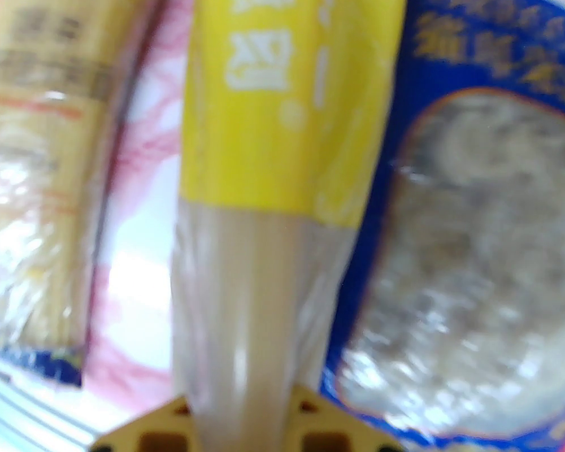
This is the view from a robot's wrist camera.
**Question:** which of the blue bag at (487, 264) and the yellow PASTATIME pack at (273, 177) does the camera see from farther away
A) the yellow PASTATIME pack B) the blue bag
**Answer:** B

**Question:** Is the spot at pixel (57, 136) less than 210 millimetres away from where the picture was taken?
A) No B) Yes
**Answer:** B

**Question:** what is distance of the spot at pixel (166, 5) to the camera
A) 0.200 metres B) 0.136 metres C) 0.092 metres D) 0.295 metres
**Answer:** B

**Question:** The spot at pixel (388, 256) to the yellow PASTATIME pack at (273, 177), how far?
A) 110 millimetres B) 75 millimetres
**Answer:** B

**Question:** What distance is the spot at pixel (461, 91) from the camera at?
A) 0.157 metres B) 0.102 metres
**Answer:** B

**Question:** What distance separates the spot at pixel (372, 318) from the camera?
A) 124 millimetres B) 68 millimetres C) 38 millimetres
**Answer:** A

